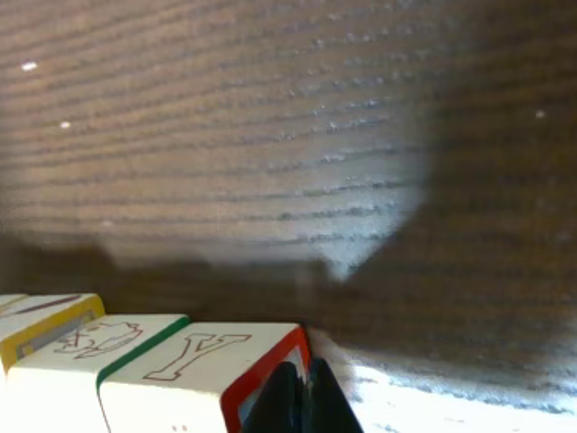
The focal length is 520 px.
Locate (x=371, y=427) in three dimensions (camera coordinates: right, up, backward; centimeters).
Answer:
(1.7, -4.4, -10.6)

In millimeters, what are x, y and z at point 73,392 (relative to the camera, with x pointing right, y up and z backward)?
(-42, -35, -101)

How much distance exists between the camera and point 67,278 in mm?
141

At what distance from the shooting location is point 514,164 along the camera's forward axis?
0.266ft

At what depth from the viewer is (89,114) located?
122 mm

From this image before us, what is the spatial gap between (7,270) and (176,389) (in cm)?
9.3

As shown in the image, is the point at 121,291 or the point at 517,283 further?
the point at 121,291

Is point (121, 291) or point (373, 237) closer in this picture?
point (373, 237)

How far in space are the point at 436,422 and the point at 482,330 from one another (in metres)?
0.02

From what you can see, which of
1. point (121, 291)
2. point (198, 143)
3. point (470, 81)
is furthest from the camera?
point (121, 291)

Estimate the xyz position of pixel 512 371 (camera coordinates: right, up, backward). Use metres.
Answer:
(0.039, -0.027, -0.089)

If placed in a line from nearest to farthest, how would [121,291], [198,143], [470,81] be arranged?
[470,81]
[198,143]
[121,291]

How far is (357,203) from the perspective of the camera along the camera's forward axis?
0.10m

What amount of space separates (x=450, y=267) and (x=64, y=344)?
0.283ft

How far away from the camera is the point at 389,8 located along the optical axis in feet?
0.28

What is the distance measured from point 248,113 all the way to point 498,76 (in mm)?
46

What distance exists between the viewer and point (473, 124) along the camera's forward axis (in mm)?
83

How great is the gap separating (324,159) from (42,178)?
0.269 ft

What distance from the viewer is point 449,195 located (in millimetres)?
87

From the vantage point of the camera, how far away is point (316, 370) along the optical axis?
0.09m

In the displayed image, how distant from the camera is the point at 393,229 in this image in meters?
0.09

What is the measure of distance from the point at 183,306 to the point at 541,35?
9.2cm

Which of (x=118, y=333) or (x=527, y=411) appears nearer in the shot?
(x=527, y=411)
